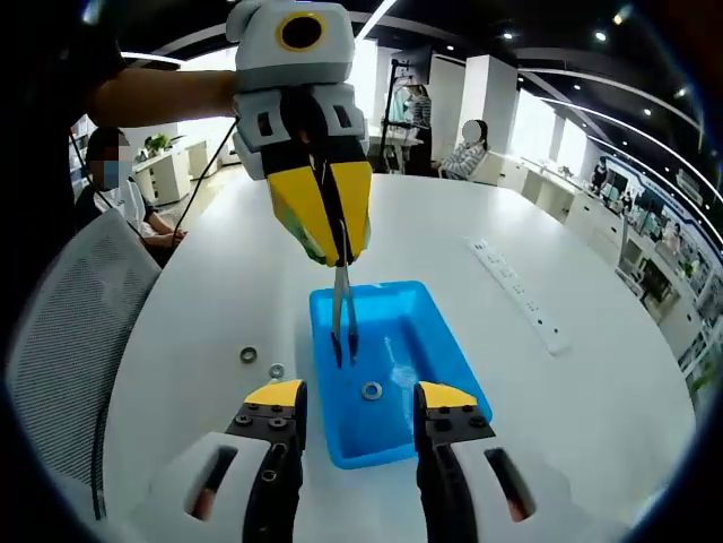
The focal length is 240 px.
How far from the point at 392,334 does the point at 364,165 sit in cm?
19.4

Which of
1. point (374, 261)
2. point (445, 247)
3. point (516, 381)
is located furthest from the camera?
point (445, 247)

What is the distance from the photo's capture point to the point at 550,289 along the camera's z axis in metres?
0.35

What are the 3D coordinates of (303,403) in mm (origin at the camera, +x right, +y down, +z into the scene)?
(-26, 55, 90)

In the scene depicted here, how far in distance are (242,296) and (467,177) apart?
2.05 metres

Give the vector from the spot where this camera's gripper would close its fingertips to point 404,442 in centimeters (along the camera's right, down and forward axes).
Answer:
(3.2, 8.0, 4.0)

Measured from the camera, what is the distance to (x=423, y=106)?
1.80m

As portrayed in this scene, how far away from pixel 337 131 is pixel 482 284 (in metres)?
0.32

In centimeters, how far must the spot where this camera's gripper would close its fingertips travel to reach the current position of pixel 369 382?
9.2

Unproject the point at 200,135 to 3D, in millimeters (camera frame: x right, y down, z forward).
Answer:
(-2806, -2438, 2875)

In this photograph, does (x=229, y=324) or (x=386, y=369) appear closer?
(x=386, y=369)

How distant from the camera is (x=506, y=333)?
0.27 metres

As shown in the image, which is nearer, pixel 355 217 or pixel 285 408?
pixel 285 408

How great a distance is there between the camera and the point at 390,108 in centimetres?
158.2

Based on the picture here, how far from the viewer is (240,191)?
59.9 centimetres

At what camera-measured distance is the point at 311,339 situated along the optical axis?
248 millimetres

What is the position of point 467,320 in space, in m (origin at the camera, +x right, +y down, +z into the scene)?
(0.134, 0.057, 0.284)

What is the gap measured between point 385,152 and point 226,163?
3.27 meters

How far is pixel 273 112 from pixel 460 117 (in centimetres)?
456.2

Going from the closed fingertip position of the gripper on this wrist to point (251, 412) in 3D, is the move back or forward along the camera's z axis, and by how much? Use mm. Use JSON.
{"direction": "back", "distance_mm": 53}

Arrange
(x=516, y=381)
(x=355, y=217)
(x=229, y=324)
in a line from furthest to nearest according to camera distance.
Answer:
(x=229, y=324)
(x=516, y=381)
(x=355, y=217)

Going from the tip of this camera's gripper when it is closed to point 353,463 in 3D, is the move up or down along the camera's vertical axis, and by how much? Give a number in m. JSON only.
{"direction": "down", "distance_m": 0.054}

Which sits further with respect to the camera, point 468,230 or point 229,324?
point 468,230

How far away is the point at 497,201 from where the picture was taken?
27.53 inches

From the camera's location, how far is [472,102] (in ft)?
9.60

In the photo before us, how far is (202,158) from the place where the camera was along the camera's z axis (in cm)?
289.9

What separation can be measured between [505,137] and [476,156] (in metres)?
2.53
